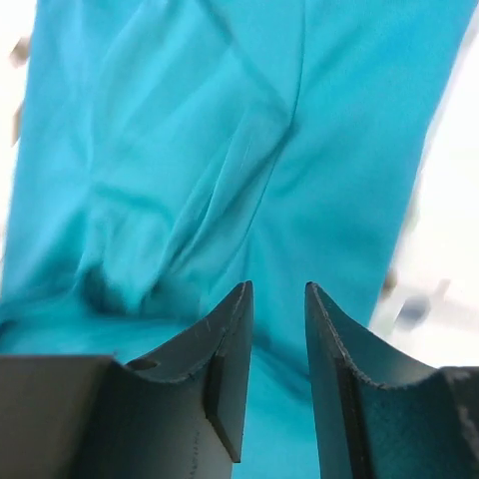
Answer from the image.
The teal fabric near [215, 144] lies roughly 0.112 metres from the fingertips.
